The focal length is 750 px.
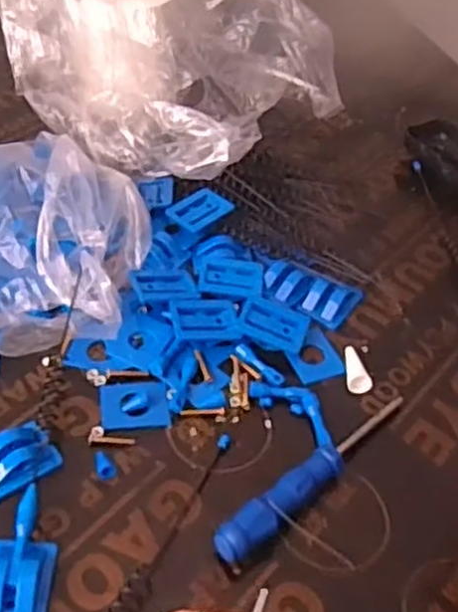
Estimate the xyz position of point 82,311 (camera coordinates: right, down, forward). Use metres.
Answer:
(-0.096, 0.004, 0.493)

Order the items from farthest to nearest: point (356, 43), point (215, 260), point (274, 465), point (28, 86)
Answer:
point (356, 43)
point (28, 86)
point (215, 260)
point (274, 465)

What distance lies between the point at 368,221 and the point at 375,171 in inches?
2.92

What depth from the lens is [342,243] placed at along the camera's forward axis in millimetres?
585

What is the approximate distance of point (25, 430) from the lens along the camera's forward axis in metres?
0.436

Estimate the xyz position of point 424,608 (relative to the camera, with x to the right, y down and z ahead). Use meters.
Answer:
(0.097, 0.149, 0.397)

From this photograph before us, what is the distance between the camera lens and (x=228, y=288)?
0.527 m

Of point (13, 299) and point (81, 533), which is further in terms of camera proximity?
point (13, 299)

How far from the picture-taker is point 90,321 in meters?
0.497

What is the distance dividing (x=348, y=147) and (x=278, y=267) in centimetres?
19.2

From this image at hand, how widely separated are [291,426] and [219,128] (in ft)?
0.718

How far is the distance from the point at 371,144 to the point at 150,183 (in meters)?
0.220

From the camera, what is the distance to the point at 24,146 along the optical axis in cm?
61.0

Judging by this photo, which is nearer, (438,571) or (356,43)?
(438,571)

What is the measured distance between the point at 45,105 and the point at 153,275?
190mm

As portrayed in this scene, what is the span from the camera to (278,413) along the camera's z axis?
47.0 cm

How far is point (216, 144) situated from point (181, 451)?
22.5cm

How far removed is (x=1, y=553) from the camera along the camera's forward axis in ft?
1.273

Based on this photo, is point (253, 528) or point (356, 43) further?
point (356, 43)

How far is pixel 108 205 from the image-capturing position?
54.4cm

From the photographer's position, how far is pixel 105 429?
45.1cm

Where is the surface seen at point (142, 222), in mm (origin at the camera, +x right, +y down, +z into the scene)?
(-63, -61, 546)

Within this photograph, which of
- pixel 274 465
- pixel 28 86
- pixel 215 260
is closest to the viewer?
pixel 274 465
